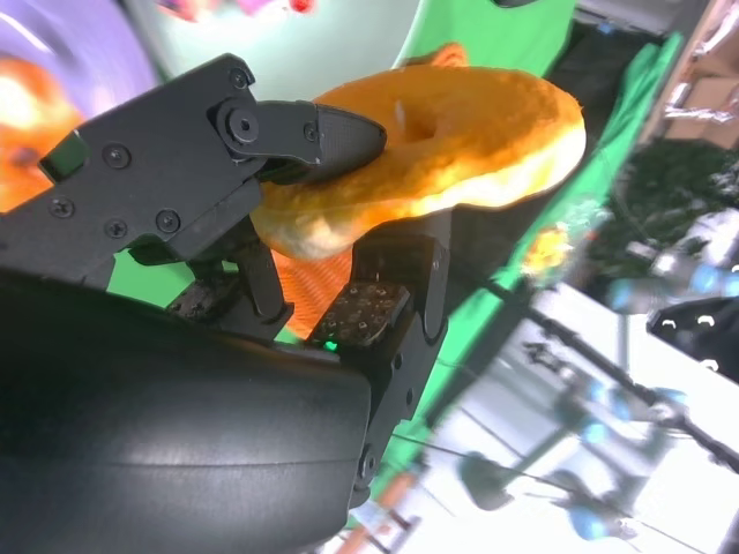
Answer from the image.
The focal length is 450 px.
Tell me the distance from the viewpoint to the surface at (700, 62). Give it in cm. 185.5 centimetres.
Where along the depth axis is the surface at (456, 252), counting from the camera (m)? Roughly 1.022 metres.
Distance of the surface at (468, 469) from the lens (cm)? 144.7 centimetres.
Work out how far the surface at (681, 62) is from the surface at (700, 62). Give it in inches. Around 7.8 inches, point to point.
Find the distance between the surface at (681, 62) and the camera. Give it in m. I'd say 1.743 metres.
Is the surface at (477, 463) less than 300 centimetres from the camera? yep
